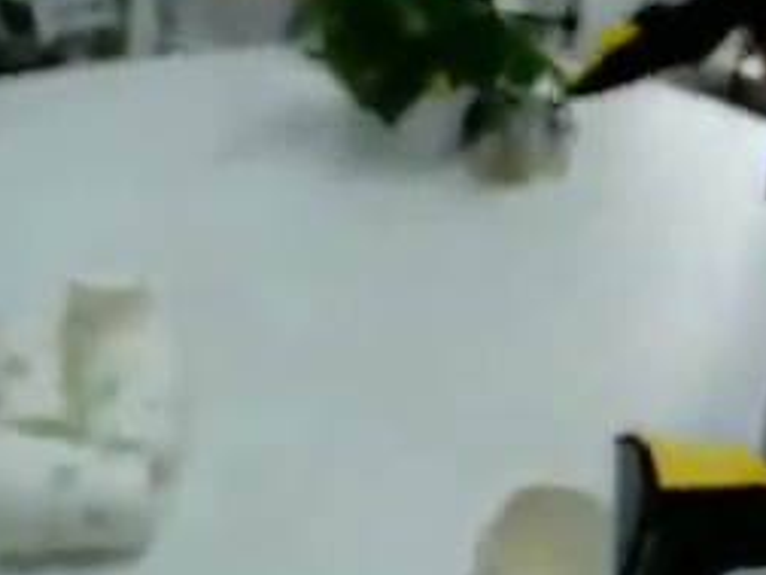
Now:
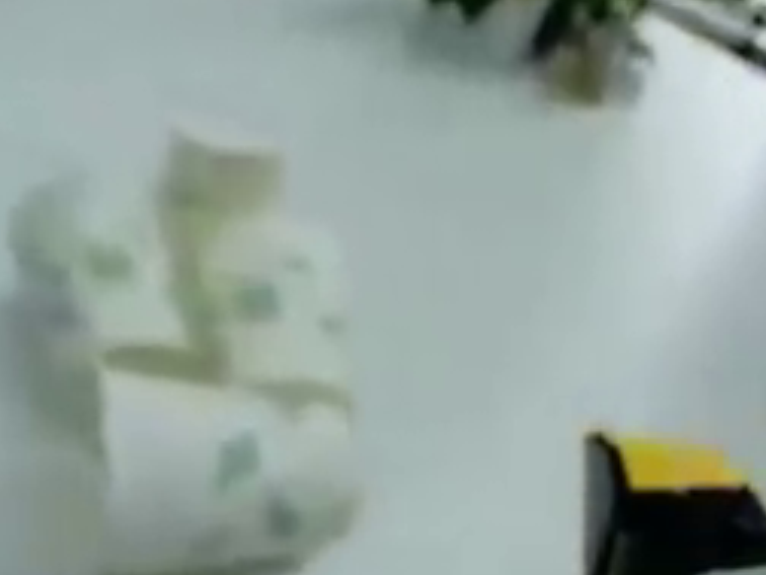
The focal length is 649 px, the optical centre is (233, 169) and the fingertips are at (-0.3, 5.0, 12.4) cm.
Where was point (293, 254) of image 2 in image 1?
[136, 356]
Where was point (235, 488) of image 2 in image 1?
[60, 496]
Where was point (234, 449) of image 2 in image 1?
[62, 473]
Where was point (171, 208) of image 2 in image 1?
[69, 328]
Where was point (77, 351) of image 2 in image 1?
out of view
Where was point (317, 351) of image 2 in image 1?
[138, 419]
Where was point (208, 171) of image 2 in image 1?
[92, 303]
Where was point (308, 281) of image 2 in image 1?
[140, 374]
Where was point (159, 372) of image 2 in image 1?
[42, 434]
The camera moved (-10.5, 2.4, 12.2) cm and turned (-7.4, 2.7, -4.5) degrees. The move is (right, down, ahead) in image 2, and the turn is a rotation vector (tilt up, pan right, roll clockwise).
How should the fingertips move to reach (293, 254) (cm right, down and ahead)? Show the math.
Match in image 1: (136, 356)
Lens distortion: small
Corrected for the turn = (136, 356) rotated by (7.4, -2.7, 4.5) degrees = (97, 260)
Disparity in x = 97 - 293 = -196 px
Pixels from centre = 97 - 233 = -136 px
Depth = (focal length · move right - pixels from centre · move ahead) / disparity = (649 · (-10.5) - (-136) · 12.2) / (-196) = (-6814.5 - (-1659.2)) / (-196) = -5155.3 / (-196) = 26.3 cm
Right of the camera = (x - centre x) · depth / focal length = (293 - 233) · 26.3 / 649 = 2.4 cm
Down from the camera = (y - centre y) · depth / focal length = (254 - 169) · 26.3 / 649 = 3.4 cm
From the fingertips = (right, down, depth) - fingertips = (2.4, 3.4, 26.3) - (-0.3, 5.0, 12.4) = (2.7, -1.6, 13.9) cm
Would the fingertips close on that exact spot? no
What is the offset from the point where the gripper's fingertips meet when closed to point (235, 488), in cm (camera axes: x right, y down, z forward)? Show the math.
Match in image 1: (60, 496)
Lens distortion: too large to triangulate
Depth ≈ 17.0 cm
Right of the camera ≈ 0.1 cm
Down from the camera ≈ 9.1 cm
From the fingertips = (right, down, depth) - fingertips = (0.1, 9.1, 17.0) - (-0.3, 5.0, 12.4) = (0.4, 4.1, 4.6) cm
Would the fingertips close on that exact spot? no
